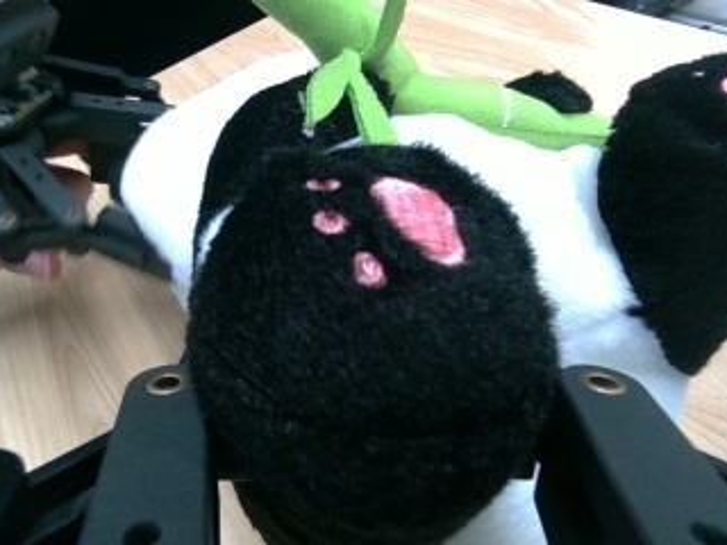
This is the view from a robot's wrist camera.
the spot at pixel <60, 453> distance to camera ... 231 mm
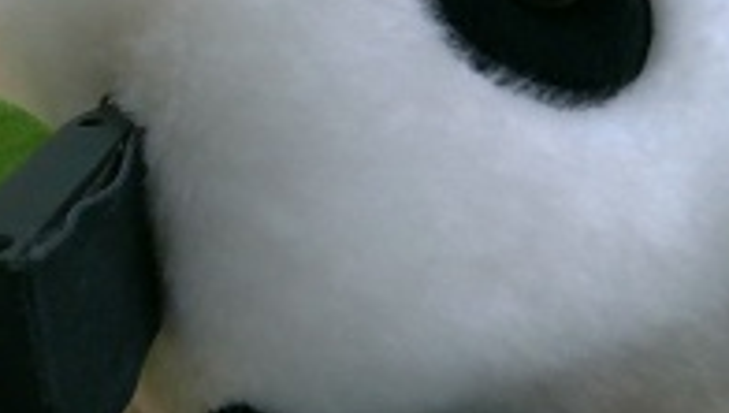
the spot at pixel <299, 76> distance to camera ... 72 mm
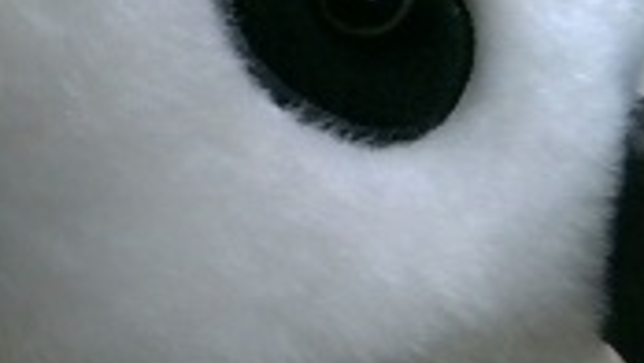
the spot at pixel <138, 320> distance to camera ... 79 mm
